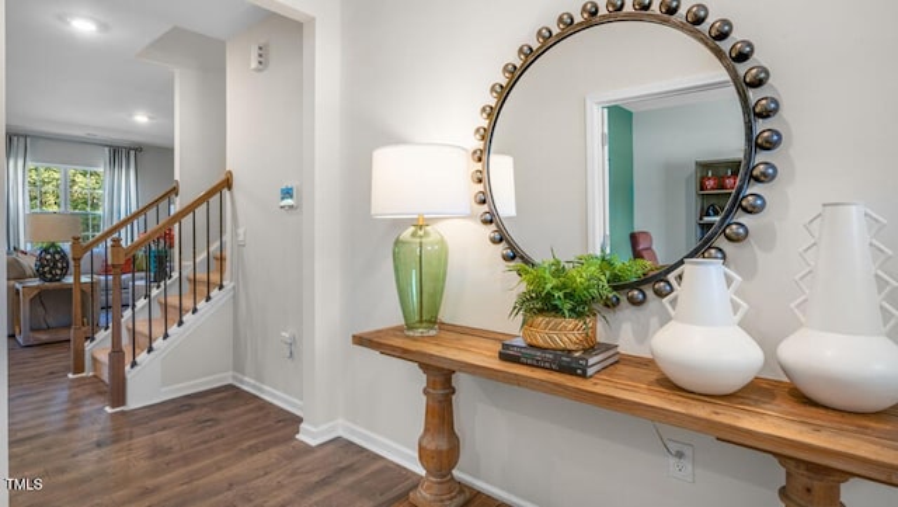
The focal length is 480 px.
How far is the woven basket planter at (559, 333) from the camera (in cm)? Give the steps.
Edge pixels: (520, 331), (597, 334)
Actual span ≈ 22.4 cm
Span in pixels = √((597 − 520)² + (334 − 331)²) = 77 px
Depth = focal length × actual span / span in pixels = 480 × 22.4 / 77 = 139.6 cm
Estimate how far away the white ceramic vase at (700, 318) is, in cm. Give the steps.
Edge pixels: (706, 259), (706, 395)
Actual span ≈ 32.5 cm
Span in pixels = 395 − 259 = 136 px
Depth = focal length × actual span / span in pixels = 480 × 32.5 / 136 = 114.7 cm
